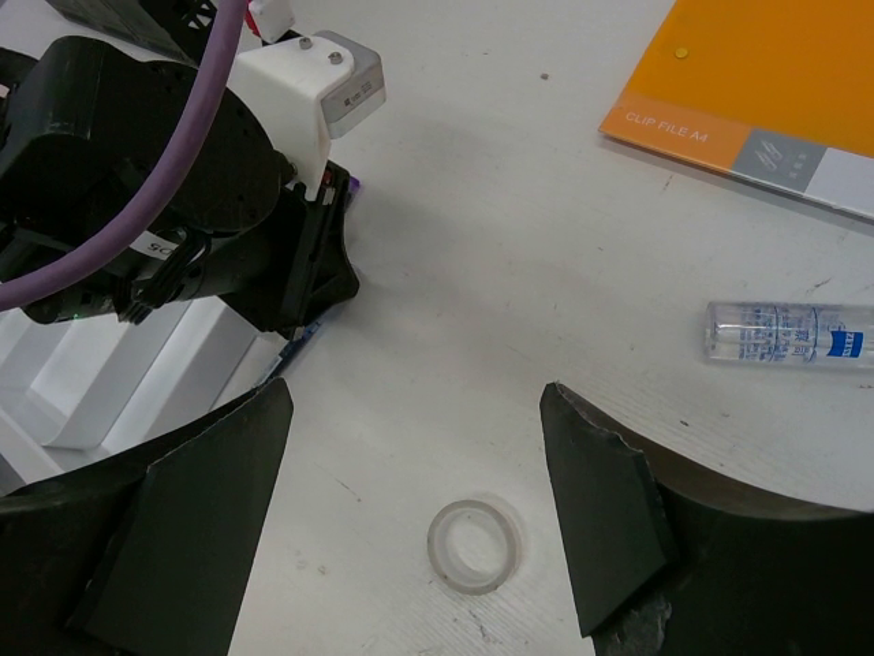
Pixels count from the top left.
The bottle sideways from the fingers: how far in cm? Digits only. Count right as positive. 17.6
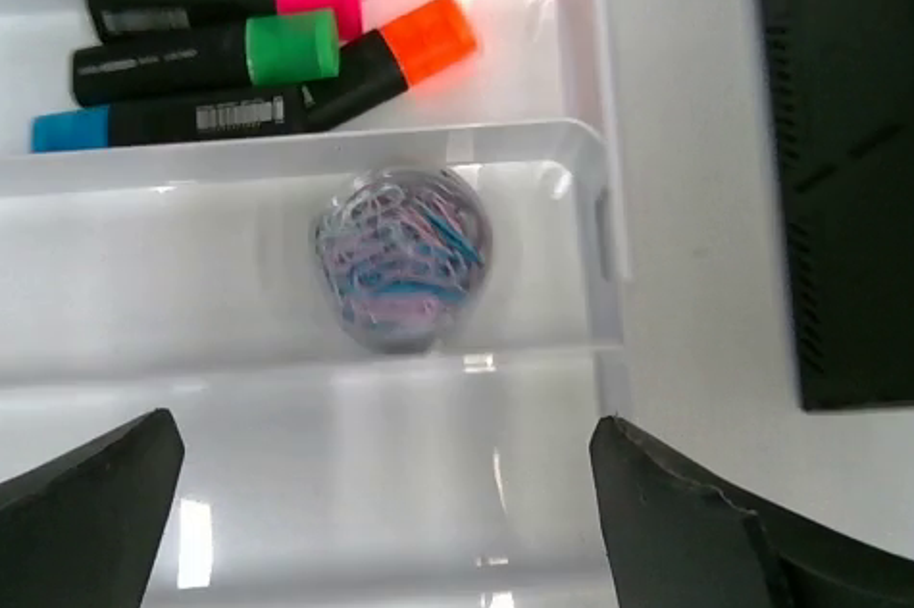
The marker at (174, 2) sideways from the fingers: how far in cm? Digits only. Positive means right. -8.7
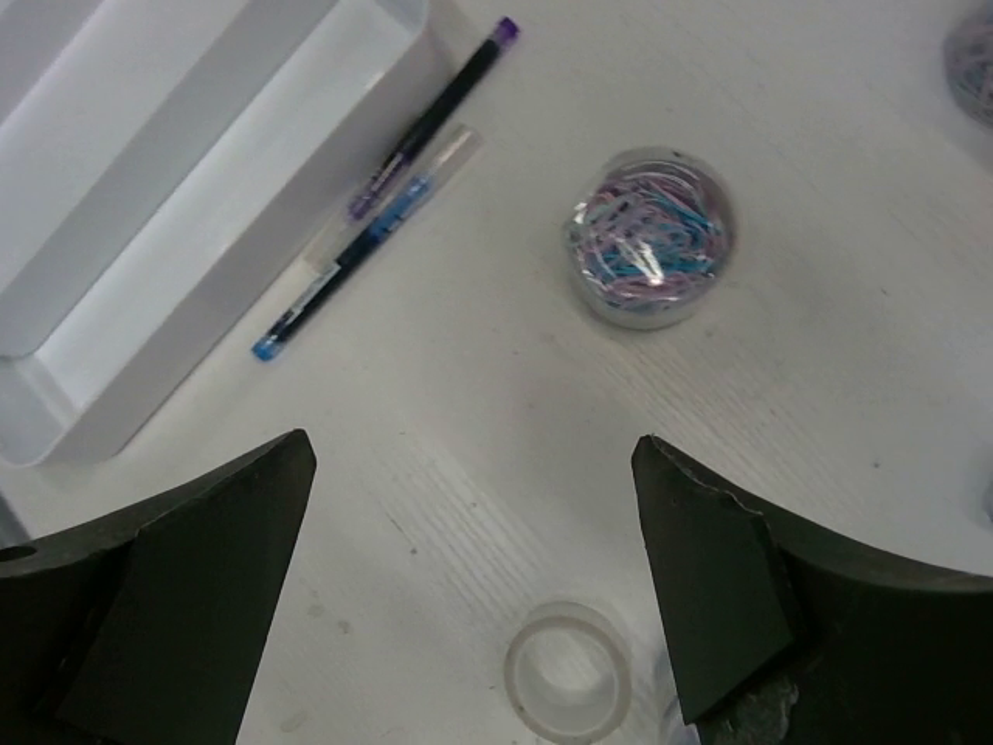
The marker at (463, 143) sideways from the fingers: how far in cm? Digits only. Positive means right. -1.0
